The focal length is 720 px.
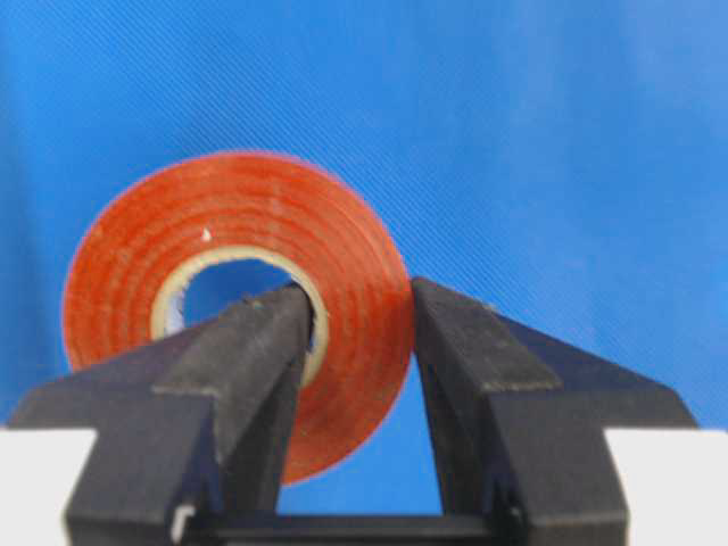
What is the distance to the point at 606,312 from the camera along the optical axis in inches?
8.36

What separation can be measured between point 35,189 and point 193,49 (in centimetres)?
5.8

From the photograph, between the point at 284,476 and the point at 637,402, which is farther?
the point at 284,476

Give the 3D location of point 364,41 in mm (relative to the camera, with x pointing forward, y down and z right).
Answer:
(197, -62, 4)

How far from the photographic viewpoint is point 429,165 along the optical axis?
20.4 centimetres

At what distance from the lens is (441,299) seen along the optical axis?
0.445ft

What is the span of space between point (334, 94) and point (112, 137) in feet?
0.20

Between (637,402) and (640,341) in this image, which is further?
(640,341)

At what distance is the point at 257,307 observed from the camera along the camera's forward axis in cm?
13.0

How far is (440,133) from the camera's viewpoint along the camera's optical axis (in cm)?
20.2

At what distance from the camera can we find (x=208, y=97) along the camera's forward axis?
19.8 cm

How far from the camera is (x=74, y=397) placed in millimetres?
84

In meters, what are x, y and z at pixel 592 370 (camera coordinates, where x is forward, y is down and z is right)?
(0.099, 0.014, 0.033)

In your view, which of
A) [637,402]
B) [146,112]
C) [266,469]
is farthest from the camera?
[146,112]

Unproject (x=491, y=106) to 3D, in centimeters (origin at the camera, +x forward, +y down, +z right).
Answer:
(20.2, -4.5, 3.9)

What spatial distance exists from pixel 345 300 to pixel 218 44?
0.09m

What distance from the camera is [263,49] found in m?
0.20

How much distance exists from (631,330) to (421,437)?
7.0 centimetres

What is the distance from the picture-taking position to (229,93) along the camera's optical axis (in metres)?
0.20

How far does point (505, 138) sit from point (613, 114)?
31 mm

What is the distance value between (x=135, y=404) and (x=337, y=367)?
0.217 feet

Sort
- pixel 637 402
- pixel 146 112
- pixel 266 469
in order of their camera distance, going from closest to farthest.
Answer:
pixel 637 402, pixel 266 469, pixel 146 112
